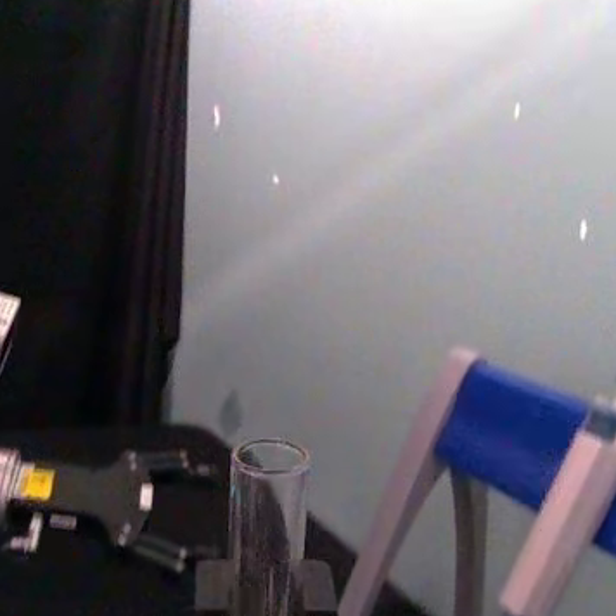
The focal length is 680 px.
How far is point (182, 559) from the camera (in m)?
0.464
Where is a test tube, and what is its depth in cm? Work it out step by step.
Location: (267, 513)
Edges: (234, 577), (296, 580)
Apparent size = sqrt((296 - 234)^2 + (580 - 577)^2) = 62 px
Actual size ≈ 1.3 cm
Distance from the camera = focal length * actual size / apparent size = 680 * 1.3 / 62 = 14.3 cm
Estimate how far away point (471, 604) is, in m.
0.541
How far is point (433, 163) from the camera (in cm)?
61.8
